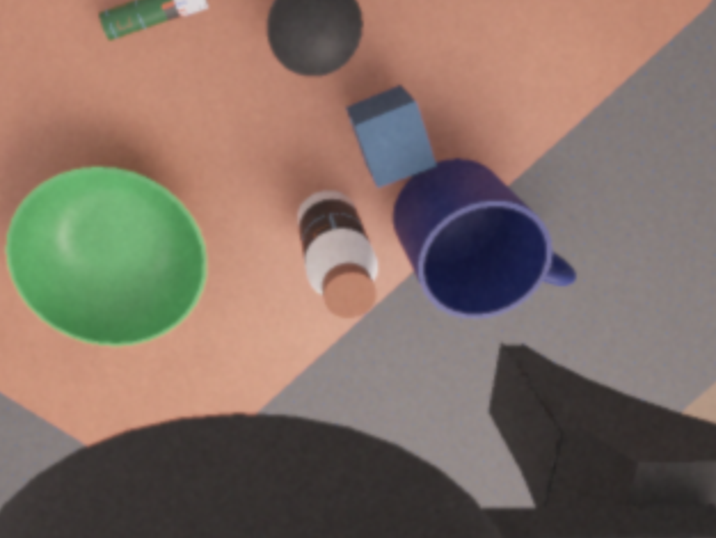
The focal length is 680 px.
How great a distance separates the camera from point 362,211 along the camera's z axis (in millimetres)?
494

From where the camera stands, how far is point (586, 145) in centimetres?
49.9

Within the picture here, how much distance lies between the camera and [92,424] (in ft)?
1.787

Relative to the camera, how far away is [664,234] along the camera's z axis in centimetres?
54.3

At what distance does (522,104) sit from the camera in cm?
47.7

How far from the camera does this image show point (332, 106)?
1.492 ft

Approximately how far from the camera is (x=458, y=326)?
554 mm

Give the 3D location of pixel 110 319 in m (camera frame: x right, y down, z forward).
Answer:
(-0.180, 0.037, 0.475)

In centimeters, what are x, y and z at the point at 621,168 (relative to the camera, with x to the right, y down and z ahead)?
(17.6, -6.9, 51.2)

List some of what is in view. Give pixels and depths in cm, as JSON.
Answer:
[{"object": "block", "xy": [392, 136], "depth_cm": 42.5}, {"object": "battery", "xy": [154, 10], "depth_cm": 39.0}, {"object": "bottle", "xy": [337, 252], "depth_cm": 40.8}, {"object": "bowl", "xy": [106, 257], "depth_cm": 47.3}, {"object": "mug", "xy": [474, 243], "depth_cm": 51.6}, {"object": "ball", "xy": [314, 26], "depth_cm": 37.5}]

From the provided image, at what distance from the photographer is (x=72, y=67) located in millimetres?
412
